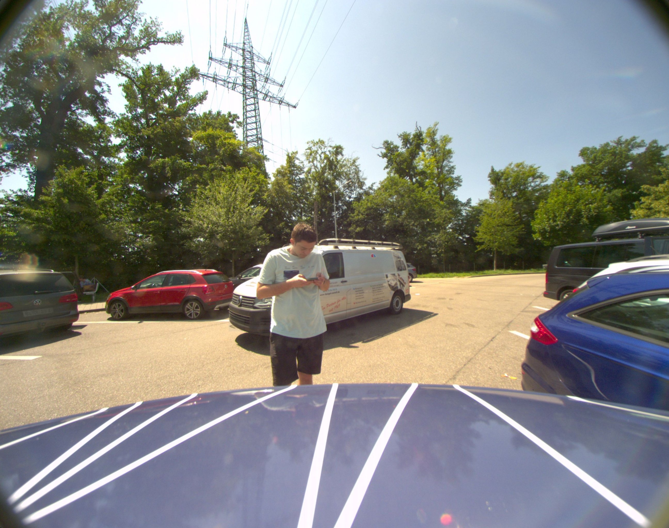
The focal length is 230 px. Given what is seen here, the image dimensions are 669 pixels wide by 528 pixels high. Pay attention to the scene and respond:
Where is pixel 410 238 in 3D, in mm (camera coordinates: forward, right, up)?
(26872, 8500, 3169)

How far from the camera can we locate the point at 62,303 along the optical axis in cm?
561

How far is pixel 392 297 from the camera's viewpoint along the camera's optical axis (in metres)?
6.51

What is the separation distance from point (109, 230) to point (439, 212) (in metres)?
30.4

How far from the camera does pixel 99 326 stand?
23.0 ft

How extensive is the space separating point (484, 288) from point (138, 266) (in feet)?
83.7

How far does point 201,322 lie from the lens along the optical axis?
23.1 ft

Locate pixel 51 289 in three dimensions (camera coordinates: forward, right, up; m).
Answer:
(5.54, -6.71, -0.55)

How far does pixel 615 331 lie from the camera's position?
1.40 meters

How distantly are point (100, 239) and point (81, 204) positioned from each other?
2093 millimetres

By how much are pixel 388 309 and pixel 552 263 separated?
5.19 meters

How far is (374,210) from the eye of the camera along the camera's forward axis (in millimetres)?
29457

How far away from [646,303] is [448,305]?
784cm

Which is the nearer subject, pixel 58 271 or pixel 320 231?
pixel 58 271

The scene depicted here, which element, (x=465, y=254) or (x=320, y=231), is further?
(x=465, y=254)

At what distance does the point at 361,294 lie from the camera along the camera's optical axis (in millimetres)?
5583

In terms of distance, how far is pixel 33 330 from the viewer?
16.6ft

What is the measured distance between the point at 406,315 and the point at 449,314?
1.29m

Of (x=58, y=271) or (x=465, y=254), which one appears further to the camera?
(x=465, y=254)

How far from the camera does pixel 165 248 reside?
771 inches

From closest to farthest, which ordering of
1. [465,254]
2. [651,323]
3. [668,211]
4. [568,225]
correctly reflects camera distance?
[651,323] → [668,211] → [568,225] → [465,254]

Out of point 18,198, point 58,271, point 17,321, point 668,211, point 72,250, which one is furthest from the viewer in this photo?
point 18,198

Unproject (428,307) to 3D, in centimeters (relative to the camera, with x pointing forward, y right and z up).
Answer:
(834, 328, -147)
